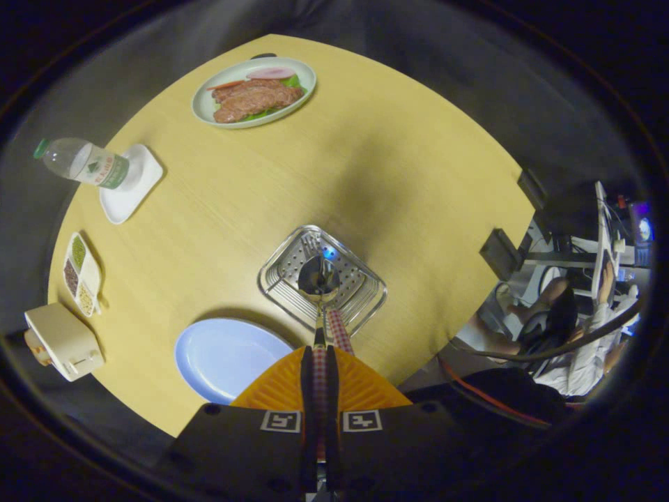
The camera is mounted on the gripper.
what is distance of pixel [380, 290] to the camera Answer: That's 289 mm.
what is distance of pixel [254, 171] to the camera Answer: That's 277 mm.
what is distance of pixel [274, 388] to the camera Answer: That's 84 mm.
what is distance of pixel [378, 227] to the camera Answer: That's 290 mm.
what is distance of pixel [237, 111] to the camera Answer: That's 247 mm.
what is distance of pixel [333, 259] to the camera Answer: That's 279 mm.
